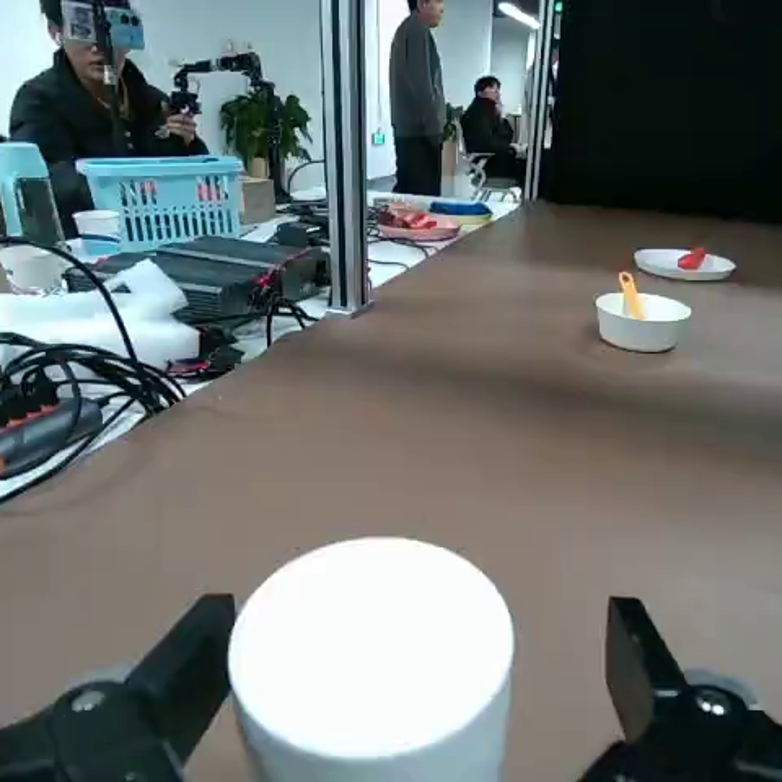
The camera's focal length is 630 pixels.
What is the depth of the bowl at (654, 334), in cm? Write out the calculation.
Actual size ≈ 10.2 cm
Edge pixels: (598, 318), (682, 326)
Size in pixels = √((682 − 598)² + (326 − 318)²) = 84 px
Distance from the camera = focal length × actual size ÷ size in pixels = 630 × 10.2 ÷ 84 = 76.5 cm
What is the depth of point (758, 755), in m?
0.09
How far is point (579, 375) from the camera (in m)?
0.71
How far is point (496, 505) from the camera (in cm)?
48.0
